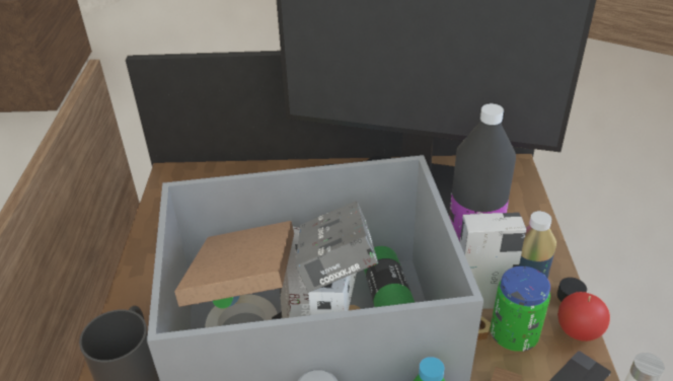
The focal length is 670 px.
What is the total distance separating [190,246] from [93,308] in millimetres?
277

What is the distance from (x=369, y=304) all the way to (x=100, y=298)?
1.712 feet

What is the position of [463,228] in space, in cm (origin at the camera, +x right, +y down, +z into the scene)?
(19.0, 5.7, 100.2)

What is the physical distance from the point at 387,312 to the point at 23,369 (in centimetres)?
53.9

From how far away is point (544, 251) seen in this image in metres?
1.022

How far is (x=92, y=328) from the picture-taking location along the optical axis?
0.937m

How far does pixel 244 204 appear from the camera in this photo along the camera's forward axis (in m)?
1.034

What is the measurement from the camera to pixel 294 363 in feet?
2.722

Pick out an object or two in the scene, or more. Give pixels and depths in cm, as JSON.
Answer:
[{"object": "box", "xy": [237, 264], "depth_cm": 87.1}]

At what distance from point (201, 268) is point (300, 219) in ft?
0.739

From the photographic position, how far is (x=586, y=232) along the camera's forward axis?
2.533 metres

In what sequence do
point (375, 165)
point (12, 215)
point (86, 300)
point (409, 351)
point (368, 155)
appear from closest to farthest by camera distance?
point (409, 351) < point (12, 215) < point (375, 165) < point (86, 300) < point (368, 155)

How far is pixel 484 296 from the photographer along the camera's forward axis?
41.70 inches

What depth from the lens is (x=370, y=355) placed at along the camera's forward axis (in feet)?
2.757

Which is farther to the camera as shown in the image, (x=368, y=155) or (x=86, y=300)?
(x=368, y=155)

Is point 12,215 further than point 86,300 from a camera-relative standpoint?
No

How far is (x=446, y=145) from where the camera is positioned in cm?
140.5

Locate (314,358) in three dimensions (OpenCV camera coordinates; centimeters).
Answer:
(-2.7, 20.9, 82.9)
